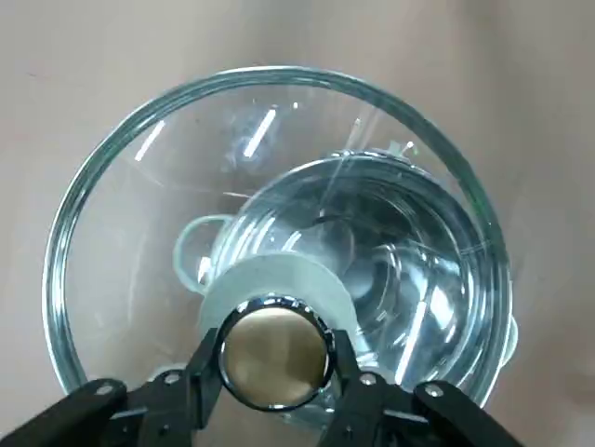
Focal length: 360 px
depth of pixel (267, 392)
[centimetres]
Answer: 13.1 centimetres.
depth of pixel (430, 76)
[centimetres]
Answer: 41.5 centimetres.
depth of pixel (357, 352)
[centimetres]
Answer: 18.5 centimetres.
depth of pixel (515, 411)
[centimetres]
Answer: 46.0 centimetres.
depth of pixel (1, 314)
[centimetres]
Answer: 42.2 centimetres.
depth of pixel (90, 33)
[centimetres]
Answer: 39.6 centimetres.
